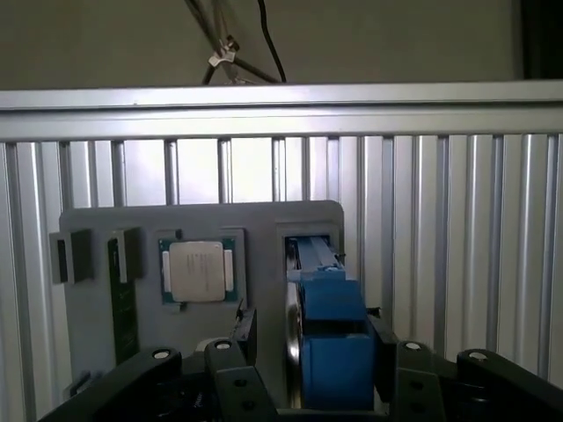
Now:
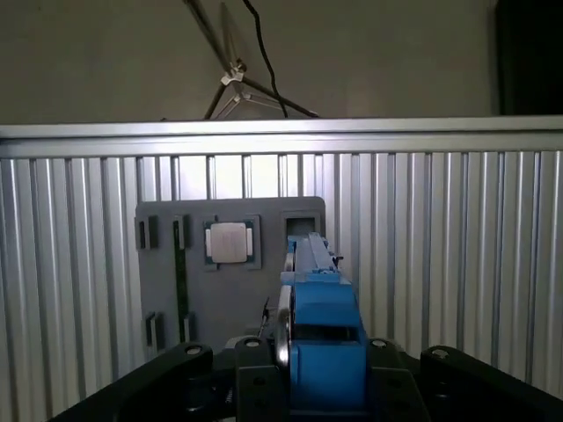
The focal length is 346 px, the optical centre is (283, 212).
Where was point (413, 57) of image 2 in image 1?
[426, 40]
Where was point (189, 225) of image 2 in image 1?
[140, 244]
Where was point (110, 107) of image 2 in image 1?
hidden
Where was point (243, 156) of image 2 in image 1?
[219, 140]
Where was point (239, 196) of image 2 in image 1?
[215, 200]
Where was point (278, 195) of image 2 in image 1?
[273, 199]
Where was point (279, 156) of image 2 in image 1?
[274, 141]
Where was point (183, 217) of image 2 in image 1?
[125, 233]
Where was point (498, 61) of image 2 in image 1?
[522, 43]
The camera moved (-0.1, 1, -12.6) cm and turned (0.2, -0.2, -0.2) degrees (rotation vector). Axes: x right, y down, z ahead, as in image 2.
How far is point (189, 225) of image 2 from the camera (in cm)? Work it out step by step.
Same point in image 1: (140, 244)
Lens distortion: small
With the camera's turn undone = (140, 244) rotated by (-0.2, 0.2, 0.2) degrees = (141, 245)
Shift in x = 141 - 189 = -48 px
Pixels from centre = 141 - 283 = -142 px
Depth = (focal length × move right - pixels from centre × move ahead) / shift = (346 × (-0.1) - (-142) × (-12.6)) / (-48) = (-34.6 - 1789.2) / (-48) = -1823.8 / (-48) = 38.0 cm
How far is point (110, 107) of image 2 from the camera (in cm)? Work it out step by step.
Same point in image 1: hidden, so can't triangulate
Depth by eye ≈ 119.6 cm
